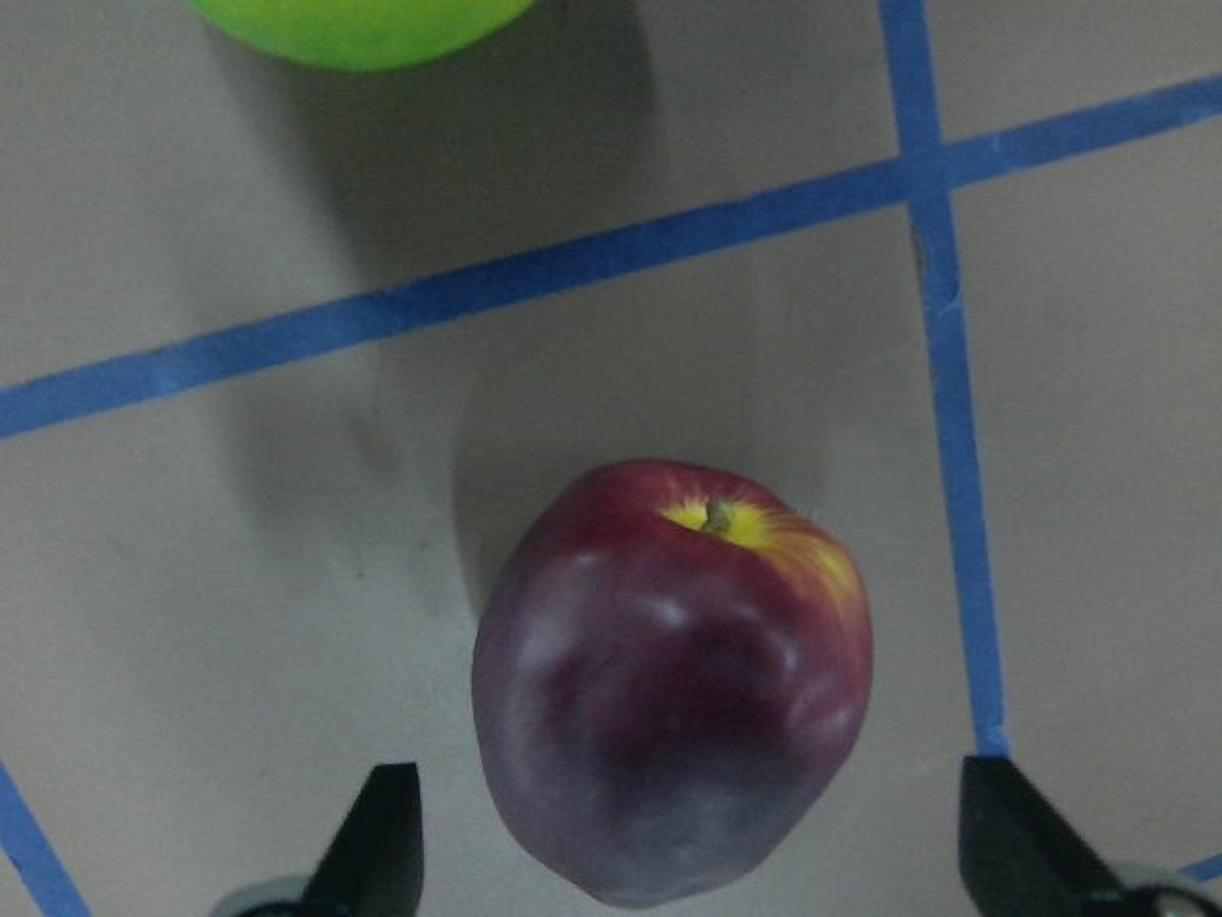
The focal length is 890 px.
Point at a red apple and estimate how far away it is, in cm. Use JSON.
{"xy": [673, 667], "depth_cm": 14.7}
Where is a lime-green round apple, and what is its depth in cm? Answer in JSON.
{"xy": [325, 33], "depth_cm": 12.4}
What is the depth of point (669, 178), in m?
0.187
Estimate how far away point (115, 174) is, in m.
0.168
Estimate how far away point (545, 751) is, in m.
0.155
